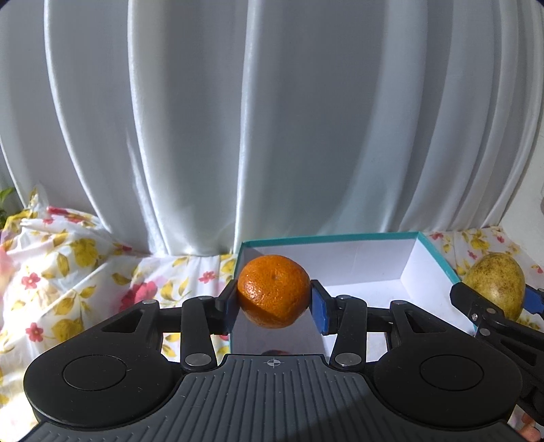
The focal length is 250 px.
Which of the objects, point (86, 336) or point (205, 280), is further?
point (205, 280)

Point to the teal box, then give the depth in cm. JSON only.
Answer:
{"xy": [436, 256], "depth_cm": 31.5}

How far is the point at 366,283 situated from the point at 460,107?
36.9 centimetres

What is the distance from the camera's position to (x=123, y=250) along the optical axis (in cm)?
47.1

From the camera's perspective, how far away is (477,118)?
332 millimetres

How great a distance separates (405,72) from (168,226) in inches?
18.80

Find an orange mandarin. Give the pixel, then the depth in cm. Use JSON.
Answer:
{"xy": [274, 291], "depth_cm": 12.0}

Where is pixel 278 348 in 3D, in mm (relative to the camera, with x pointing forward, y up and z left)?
(319, -170, -9)

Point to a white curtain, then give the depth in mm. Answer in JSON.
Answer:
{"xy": [272, 119], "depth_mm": 332}

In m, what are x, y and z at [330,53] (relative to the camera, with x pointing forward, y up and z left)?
(0.293, 0.239, -0.081)

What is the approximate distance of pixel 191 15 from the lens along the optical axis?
0.774ft

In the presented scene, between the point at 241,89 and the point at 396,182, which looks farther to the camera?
the point at 396,182

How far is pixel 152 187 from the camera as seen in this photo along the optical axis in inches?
14.74

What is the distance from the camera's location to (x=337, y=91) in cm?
33.0

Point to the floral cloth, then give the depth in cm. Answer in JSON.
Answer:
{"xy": [68, 272], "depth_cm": 32.2}

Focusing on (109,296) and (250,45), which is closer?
(250,45)

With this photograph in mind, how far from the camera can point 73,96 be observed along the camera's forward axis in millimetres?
270

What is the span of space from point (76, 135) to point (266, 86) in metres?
0.318

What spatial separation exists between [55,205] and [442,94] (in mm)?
787

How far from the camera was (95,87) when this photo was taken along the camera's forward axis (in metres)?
0.281

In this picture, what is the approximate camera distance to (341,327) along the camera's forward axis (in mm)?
78
